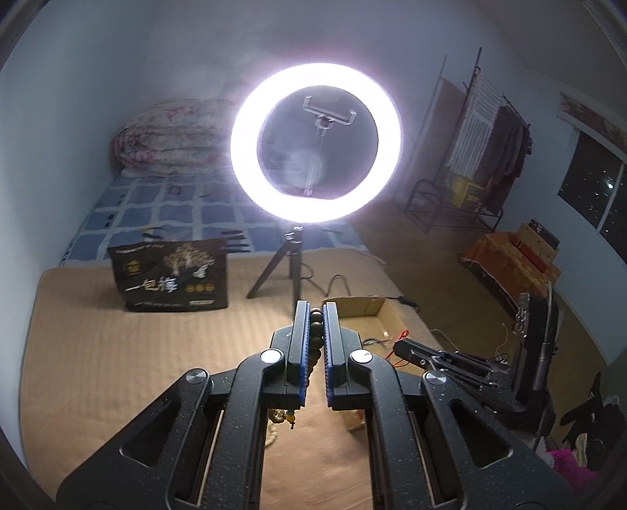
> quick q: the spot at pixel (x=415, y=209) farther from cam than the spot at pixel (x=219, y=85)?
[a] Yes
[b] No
[a] Yes
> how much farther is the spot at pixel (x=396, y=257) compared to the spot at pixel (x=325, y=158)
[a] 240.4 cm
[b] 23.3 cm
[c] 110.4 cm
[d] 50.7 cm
[c] 110.4 cm
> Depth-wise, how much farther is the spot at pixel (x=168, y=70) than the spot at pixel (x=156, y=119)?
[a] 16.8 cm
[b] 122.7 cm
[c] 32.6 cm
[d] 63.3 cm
[a] 16.8 cm
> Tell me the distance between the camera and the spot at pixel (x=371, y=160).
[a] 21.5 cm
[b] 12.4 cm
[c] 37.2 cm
[c] 37.2 cm
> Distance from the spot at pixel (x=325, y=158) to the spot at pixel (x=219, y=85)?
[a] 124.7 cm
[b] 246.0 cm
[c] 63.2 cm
[a] 124.7 cm
